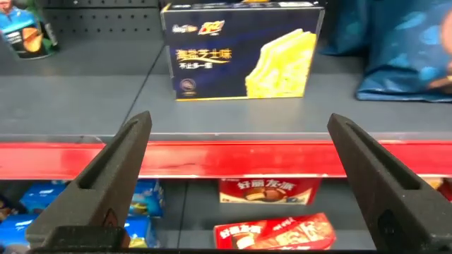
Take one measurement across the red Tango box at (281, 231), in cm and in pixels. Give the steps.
Physical span ≈ 25.4 cm
Edge pixels: (214, 231), (333, 231)
Span in the image = 333 - 214 = 119 px
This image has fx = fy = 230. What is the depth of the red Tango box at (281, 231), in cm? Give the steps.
Depth = focal length · physical span / span in the image = 230 · 25.4 / 119 = 49.1 cm
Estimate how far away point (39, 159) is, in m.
0.243
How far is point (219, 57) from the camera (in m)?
0.276
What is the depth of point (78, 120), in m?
0.265
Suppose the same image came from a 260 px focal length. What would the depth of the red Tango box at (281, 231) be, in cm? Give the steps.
Depth = focal length · physical span / span in the image = 260 · 25.4 / 119 = 55.5 cm
